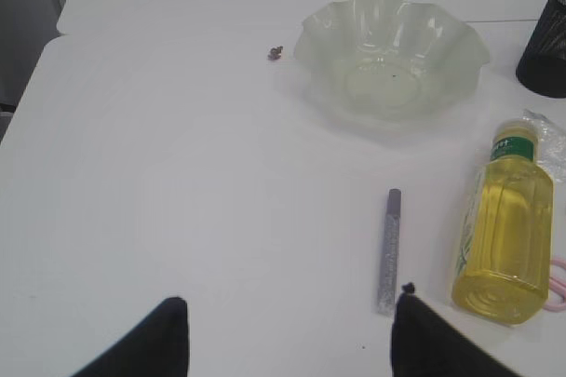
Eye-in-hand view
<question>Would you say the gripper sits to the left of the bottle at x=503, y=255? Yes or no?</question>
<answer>yes</answer>
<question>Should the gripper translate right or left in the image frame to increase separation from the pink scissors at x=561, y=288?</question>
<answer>left</answer>
